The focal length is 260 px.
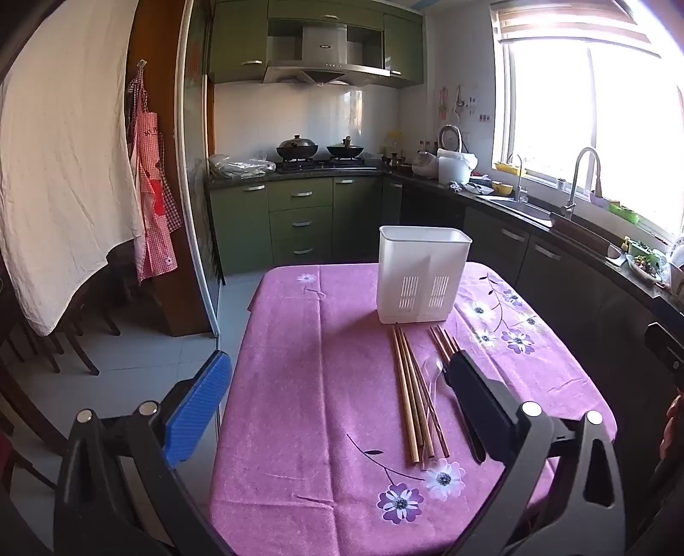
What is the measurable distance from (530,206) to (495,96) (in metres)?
0.85

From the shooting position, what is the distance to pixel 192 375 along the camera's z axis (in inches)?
45.23

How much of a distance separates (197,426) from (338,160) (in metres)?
2.20

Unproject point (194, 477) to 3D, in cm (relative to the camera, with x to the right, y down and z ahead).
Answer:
(-55.2, 75.0, 67.9)

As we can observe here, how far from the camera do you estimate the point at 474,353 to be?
0.38m

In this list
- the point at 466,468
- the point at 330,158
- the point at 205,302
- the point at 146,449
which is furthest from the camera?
the point at 330,158

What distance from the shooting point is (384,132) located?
7.382 ft

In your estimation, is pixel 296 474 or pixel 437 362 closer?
pixel 296 474

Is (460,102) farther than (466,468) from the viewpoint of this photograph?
Yes

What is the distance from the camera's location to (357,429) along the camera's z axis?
276mm

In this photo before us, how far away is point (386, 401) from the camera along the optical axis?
0.31 metres

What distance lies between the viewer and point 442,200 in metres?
1.33

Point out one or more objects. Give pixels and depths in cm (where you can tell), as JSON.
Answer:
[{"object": "pink flowered cloth", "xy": [308, 385], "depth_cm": 33.4}, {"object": "clear spoon", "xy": [434, 372]}, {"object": "white slotted utensil holder", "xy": [423, 278], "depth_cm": 40.1}]

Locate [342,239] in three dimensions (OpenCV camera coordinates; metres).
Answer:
(0.023, -0.324, 2.049)

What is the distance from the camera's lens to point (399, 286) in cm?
40.8

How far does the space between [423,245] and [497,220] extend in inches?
34.28

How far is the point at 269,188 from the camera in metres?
1.67

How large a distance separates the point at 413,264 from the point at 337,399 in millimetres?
222
